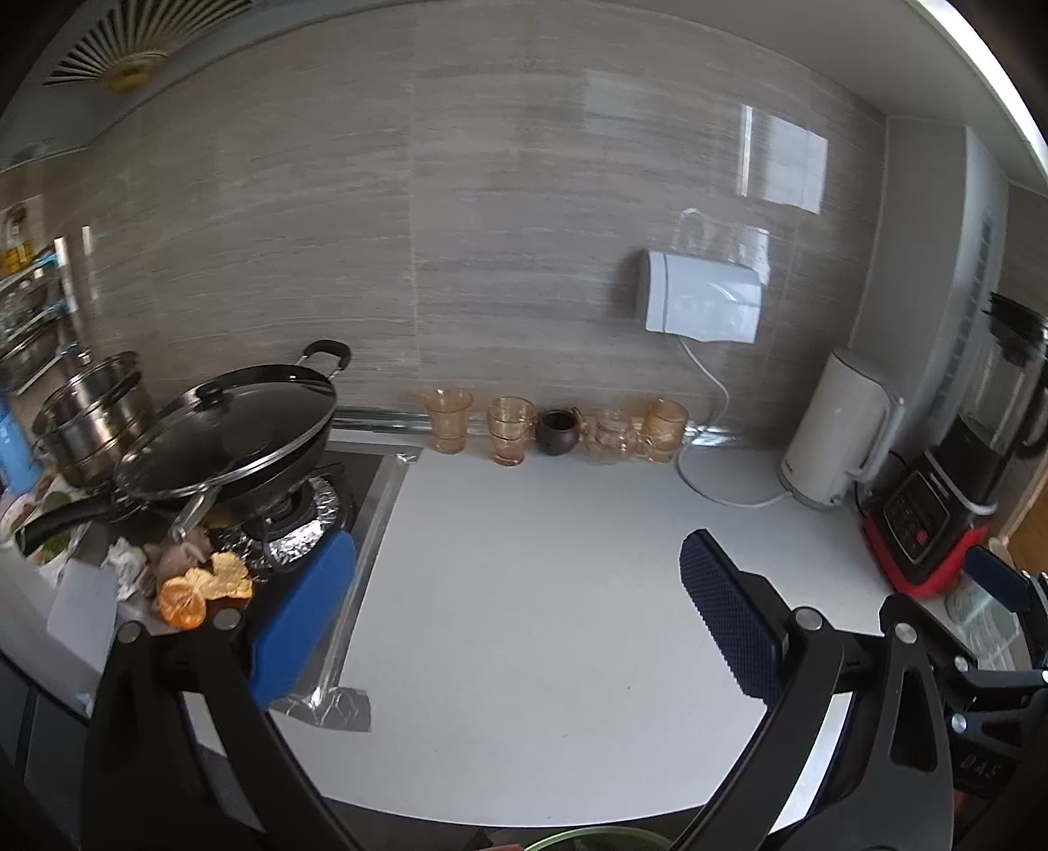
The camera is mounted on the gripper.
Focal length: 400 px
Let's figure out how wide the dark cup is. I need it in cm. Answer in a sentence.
The dark cup is approximately 7.5 cm in width.
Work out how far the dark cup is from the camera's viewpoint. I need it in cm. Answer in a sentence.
From the lens, the dark cup is about 62.4 cm away.
